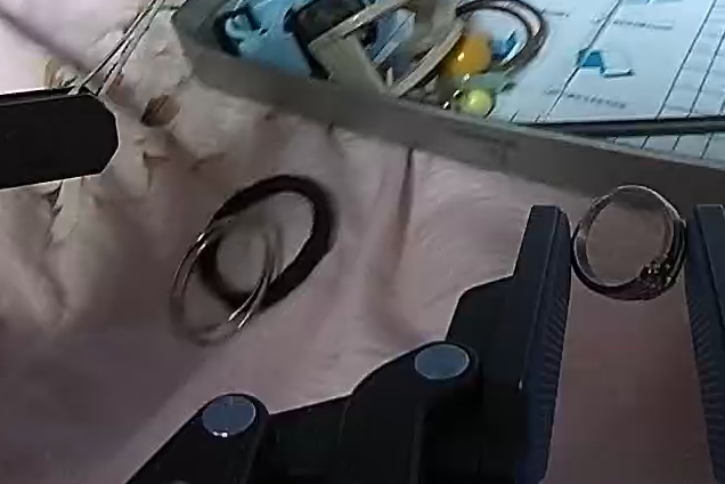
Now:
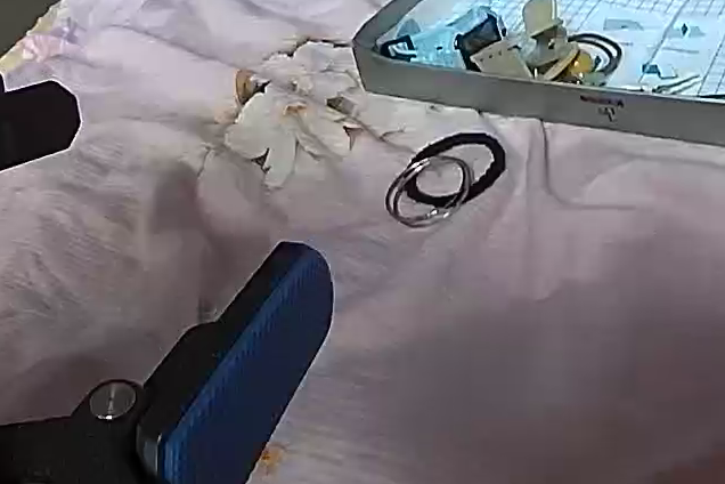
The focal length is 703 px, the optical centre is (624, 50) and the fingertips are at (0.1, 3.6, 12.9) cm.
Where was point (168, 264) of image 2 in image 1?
out of view
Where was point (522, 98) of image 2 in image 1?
[375, 118]
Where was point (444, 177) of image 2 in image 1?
[250, 252]
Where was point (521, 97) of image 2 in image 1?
[373, 116]
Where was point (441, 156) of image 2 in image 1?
[252, 213]
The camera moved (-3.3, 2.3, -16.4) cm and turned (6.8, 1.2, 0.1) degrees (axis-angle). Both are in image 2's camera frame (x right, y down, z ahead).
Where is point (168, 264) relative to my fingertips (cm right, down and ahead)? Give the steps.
Same point in image 1: out of view, so can't triangulate
Estimated depth ≈ 26.8 cm
Right of the camera ≈ -21.5 cm
Down from the camera ≈ 10.0 cm
From the fingertips = (right, down, depth) - fingertips = (-21.5, 10.0, 26.8) - (0.1, 3.6, 12.9) = (-21.6, 6.4, 13.9) cm
If I closed now, would that point be between the fingertips? no
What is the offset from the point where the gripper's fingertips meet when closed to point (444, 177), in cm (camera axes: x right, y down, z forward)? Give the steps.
Same point in image 1: (250, 252)
Lens distortion: too large to triangulate
Estimated depth ≈ 35.2 cm
Right of the camera ≈ -9.4 cm
Down from the camera ≈ 6.6 cm
From the fingertips = (right, down, depth) - fingertips = (-9.4, 6.6, 35.2) - (0.1, 3.6, 12.9) = (-9.5, 3.0, 22.3) cm
If I closed now, would that point be between the fingertips? no
